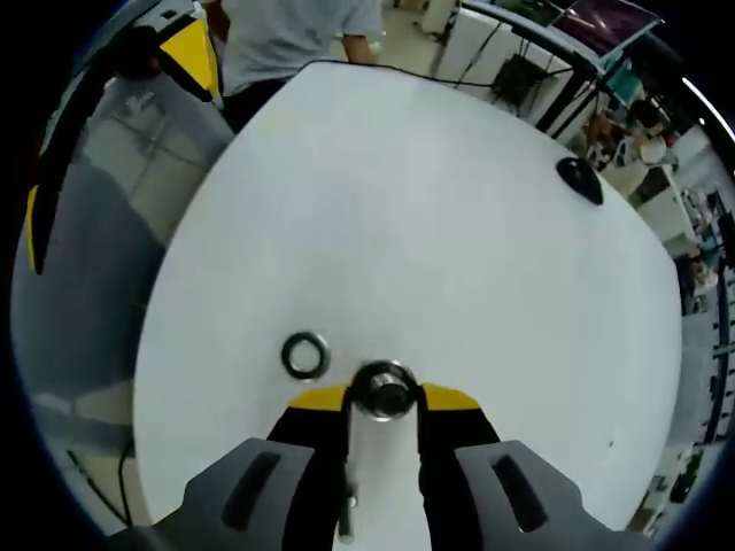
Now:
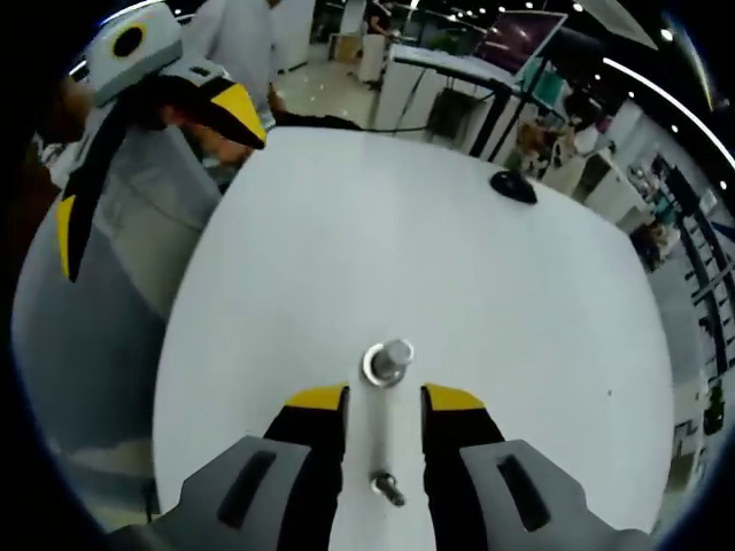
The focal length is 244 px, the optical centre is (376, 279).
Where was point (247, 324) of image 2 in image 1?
[237, 295]
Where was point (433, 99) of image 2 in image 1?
[501, 63]
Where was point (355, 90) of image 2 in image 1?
[418, 40]
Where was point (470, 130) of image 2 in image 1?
[539, 100]
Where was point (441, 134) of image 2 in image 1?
[506, 99]
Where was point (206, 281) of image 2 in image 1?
[202, 238]
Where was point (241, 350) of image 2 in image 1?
[227, 325]
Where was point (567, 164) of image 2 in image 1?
[630, 167]
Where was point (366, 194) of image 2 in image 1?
[408, 150]
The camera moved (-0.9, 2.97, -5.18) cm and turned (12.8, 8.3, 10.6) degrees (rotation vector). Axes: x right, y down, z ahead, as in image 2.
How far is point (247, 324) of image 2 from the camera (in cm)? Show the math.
Same point in image 1: (237, 295)
Lens distortion: too large to triangulate
Depth by eye ≈ 19.5 cm
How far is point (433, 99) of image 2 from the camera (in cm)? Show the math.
Same point in image 1: (501, 63)
Lens distortion: too large to triangulate
Depth by eye ≈ 143.8 cm
